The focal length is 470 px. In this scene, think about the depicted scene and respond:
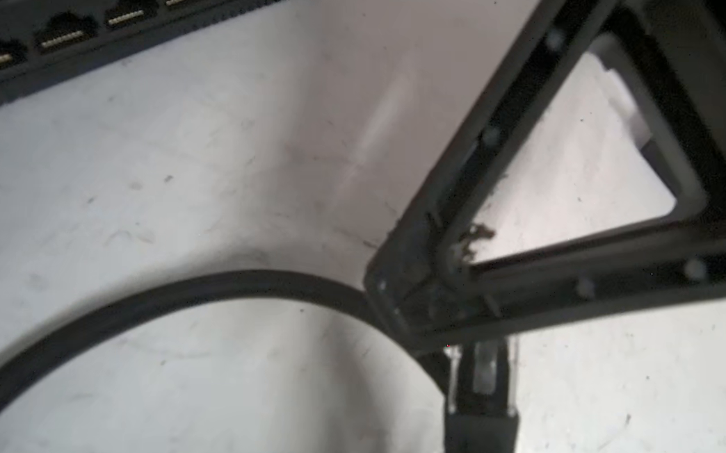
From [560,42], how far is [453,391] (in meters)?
0.054

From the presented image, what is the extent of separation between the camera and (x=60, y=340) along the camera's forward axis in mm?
105

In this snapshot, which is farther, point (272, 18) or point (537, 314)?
point (272, 18)

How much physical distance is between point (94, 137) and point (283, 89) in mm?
48

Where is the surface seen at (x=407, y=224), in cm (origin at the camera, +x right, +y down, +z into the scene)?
(0.7, 0.0, 7.3)

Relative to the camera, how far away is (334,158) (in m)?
0.140

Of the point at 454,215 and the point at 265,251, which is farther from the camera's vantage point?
the point at 265,251

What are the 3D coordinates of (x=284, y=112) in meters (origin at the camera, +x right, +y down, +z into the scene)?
(-0.021, -0.030, 0.141)

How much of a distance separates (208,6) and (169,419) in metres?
0.098

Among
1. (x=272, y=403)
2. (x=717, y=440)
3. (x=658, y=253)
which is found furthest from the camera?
(x=717, y=440)

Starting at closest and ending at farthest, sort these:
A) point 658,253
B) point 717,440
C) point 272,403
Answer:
point 658,253 < point 272,403 < point 717,440

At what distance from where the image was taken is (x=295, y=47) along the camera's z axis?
0.498 feet

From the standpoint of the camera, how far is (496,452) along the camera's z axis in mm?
78

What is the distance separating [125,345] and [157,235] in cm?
2.4

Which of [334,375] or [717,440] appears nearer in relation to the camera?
[334,375]

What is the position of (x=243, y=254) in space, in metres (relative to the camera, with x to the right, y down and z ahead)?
(-0.028, 0.007, 0.122)

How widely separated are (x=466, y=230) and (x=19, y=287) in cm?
9.1

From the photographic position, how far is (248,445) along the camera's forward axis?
0.106 m

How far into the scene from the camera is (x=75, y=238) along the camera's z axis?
11.4 cm

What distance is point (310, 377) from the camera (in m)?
0.115

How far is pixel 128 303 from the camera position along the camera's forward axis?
0.362 ft

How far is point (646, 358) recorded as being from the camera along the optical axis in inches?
5.71

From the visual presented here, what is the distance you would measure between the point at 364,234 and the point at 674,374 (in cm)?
11.7
